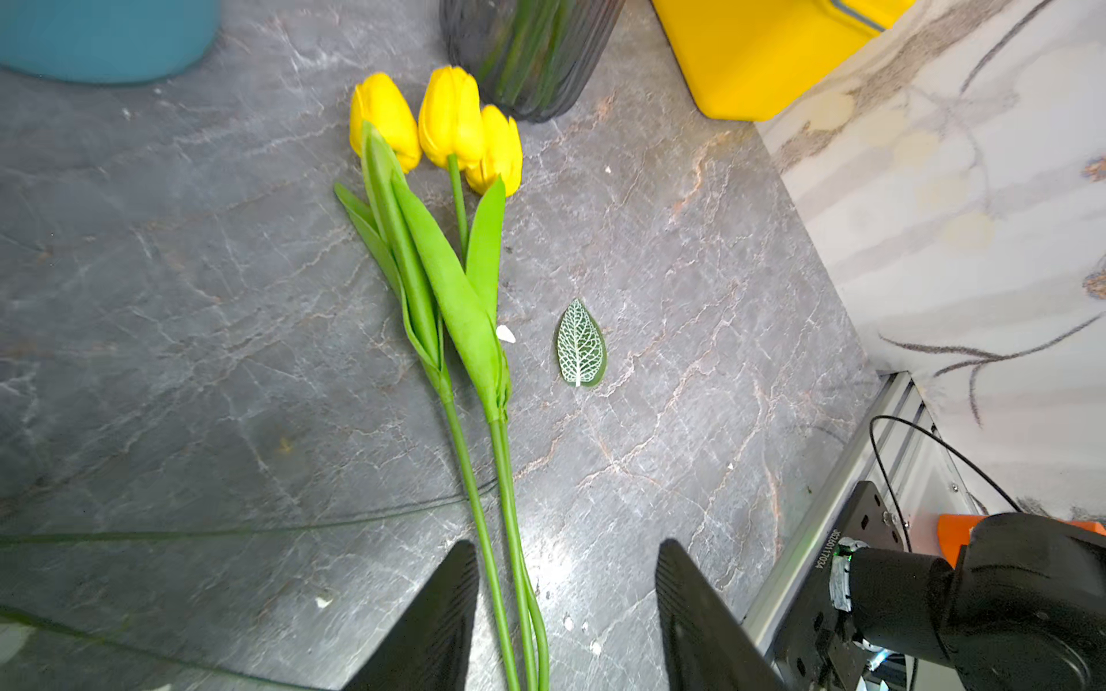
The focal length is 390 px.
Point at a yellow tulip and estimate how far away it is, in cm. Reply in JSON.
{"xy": [378, 106], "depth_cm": 18.3}
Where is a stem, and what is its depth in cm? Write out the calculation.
Pixel: (455, 171)
Edge pixels: (452, 153), (466, 254)
Apparent span = √((466 - 452)² + (254 - 153)²) = 102 px
Physical span ≈ 5.0 cm
Depth = focal length × physical span / apparent span = 390 × 5.0 / 102 = 19.1 cm
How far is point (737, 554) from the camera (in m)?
0.267
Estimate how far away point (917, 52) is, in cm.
39.8
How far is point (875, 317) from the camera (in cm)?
50.4
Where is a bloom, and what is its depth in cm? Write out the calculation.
Pixel: (451, 128)
Edge pixels: (451, 67), (451, 154)
Apparent span = 154 - 67 = 87 px
Physical span ≈ 4.1 cm
Depth = focal length × physical span / apparent span = 390 × 4.1 / 87 = 18.4 cm
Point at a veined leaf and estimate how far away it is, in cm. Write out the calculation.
Pixel: (581, 349)
Edge pixels: (574, 299), (586, 386)
Apparent span = √((586 - 574)² + (386 - 299)²) = 88 px
Physical span ≈ 5.3 cm
Depth = focal length × physical span / apparent span = 390 × 5.3 / 88 = 23.5 cm
